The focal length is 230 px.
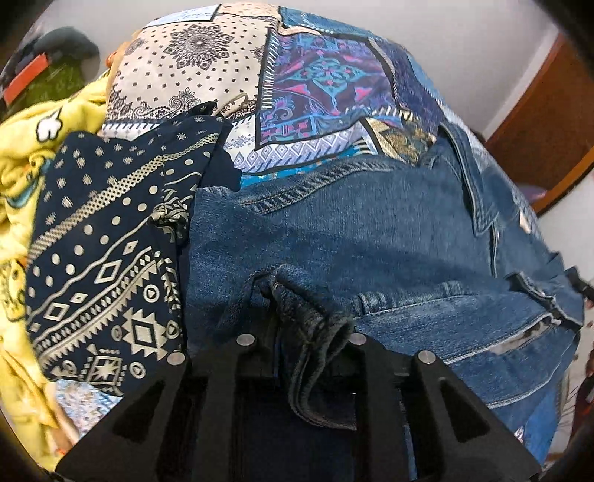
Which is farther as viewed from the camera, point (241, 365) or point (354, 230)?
point (354, 230)

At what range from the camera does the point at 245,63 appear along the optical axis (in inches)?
10.28

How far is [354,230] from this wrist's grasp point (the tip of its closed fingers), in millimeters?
52

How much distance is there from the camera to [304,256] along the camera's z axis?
122 mm

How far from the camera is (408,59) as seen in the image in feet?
1.14

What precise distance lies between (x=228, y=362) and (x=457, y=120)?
2.027 ft

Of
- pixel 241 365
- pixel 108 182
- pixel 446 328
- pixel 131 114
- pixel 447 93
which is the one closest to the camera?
pixel 241 365

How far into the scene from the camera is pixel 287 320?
0.296 ft

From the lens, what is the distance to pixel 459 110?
48.86 inches

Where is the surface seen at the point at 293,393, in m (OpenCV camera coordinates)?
(-0.002, 0.062, 0.076)

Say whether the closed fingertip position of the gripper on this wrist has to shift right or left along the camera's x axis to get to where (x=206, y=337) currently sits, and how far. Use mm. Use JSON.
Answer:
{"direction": "left", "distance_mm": 47}

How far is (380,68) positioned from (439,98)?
269 mm

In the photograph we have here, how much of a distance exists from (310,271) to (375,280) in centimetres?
3.8

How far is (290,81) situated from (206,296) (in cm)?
29.5

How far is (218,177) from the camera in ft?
0.58

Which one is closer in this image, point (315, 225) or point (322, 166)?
point (315, 225)

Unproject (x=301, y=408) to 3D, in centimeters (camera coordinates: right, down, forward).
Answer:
(0.1, 7.1, 7.7)

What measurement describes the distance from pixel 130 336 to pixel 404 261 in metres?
0.18

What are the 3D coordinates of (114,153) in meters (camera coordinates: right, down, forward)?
(-0.181, -0.085, 0.159)

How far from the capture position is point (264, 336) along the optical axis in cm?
8.4

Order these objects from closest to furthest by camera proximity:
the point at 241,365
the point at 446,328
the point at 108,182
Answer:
the point at 241,365 < the point at 446,328 < the point at 108,182

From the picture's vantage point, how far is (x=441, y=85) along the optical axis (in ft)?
3.50

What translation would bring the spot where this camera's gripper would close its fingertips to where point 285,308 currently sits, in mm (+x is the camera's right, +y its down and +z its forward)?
(-5, -6, -38)

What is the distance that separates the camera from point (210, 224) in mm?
119

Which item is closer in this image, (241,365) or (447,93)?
(241,365)

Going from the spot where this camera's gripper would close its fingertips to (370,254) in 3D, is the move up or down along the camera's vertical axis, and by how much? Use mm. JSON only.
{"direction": "up", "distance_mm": 26}

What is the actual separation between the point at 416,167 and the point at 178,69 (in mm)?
320
